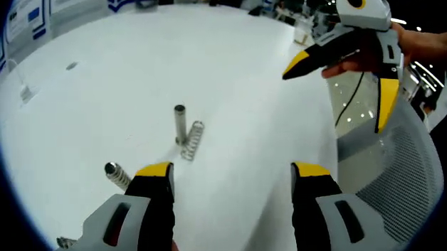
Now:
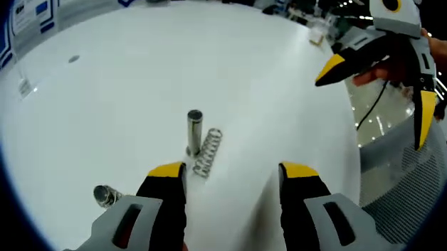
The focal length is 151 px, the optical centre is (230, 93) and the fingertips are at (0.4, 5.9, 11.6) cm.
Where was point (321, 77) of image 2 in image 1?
[287, 72]
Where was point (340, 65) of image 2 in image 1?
[305, 60]
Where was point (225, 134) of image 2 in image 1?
[207, 125]
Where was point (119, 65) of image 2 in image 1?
[115, 70]
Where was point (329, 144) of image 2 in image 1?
[304, 134]
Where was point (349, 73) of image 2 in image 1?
[314, 67]
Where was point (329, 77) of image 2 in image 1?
[295, 71]
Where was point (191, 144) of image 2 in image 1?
[179, 134]
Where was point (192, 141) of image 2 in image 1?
[179, 131]
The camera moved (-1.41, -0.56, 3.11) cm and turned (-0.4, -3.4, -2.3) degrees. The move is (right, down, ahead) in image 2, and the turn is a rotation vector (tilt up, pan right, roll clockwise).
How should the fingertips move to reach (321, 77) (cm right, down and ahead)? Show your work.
Match in image 1: (287, 72)
Lens distortion: too large to triangulate
Depth ≈ 14.8 cm
Right of the camera ≈ 10.3 cm
Down from the camera ≈ -1.8 cm
Offset = (right, down, depth) − fingertips = (10.3, -1.8, 14.8) − (0.4, 5.9, 11.6) = (9.9, -7.7, 3.2) cm
Between the fingers? no
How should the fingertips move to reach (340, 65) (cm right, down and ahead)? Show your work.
Match in image 1: (305, 60)
Lens distortion: too large to triangulate
Depth ≈ 13.4 cm
Right of the camera ≈ 12.4 cm
Down from the camera ≈ -3.2 cm
Offset = (right, down, depth) − fingertips = (12.4, -3.2, 13.4) − (0.4, 5.9, 11.6) = (12.0, -9.1, 1.8) cm
Between the fingers? no
